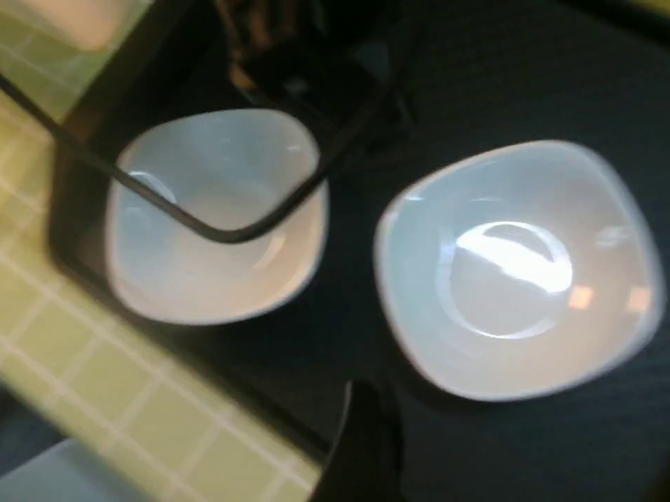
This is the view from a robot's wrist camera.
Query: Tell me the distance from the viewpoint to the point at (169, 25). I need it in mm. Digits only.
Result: 408
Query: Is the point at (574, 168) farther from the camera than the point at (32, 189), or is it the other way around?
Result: point at (32, 189)
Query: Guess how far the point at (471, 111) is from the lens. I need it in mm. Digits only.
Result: 383
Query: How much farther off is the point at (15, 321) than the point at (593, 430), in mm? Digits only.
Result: 72
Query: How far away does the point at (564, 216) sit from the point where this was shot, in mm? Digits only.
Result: 342
